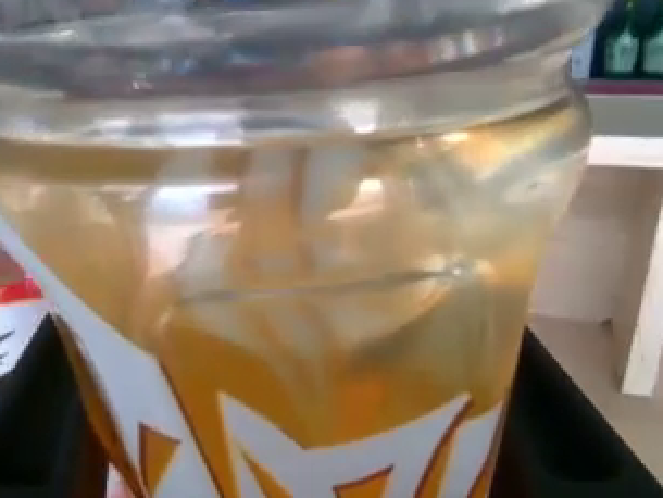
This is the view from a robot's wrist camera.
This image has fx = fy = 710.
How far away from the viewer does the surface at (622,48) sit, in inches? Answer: 71.9 inches
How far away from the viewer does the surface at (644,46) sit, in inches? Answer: 71.4 inches
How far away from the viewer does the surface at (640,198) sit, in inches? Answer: 20.8 inches
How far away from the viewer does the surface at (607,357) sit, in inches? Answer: 21.1 inches
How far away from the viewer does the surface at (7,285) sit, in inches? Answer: 9.2 inches
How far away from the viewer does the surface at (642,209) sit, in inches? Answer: 20.4 inches
